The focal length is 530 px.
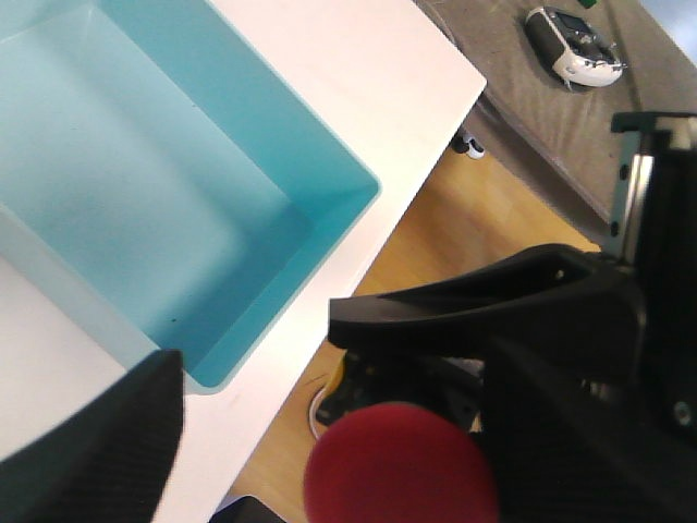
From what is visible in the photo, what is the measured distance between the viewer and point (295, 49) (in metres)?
0.612

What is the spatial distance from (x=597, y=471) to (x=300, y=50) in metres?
0.601

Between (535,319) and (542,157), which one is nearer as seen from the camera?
(535,319)

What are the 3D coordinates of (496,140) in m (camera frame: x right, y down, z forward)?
(0.249, -0.165, 0.907)

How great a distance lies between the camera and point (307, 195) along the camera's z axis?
0.517m

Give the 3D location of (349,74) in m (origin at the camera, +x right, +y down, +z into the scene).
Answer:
(0.000, -0.197, 0.649)

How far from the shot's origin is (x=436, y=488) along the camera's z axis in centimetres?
11.3

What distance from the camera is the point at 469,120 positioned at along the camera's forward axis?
904mm

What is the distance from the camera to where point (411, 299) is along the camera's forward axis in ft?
0.553

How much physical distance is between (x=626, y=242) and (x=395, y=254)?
1.479 metres

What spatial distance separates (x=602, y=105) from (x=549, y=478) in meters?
1.059

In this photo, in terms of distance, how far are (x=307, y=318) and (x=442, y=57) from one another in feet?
1.535

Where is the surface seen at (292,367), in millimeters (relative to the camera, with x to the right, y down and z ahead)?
(-49, 114, 467)

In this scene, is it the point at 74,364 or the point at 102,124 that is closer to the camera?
the point at 74,364

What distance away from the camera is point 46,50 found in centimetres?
44.9

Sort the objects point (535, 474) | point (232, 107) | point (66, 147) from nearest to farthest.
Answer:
point (535, 474) < point (66, 147) < point (232, 107)

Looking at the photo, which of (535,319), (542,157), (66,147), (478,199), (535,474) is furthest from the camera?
(478,199)

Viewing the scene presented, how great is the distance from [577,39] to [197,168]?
74.7 cm

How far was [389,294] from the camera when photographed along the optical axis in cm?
17.0

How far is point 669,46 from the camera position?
1321 millimetres

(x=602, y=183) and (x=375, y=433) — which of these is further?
(x=602, y=183)

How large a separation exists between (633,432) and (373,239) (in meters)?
0.494

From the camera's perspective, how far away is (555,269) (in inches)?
6.71
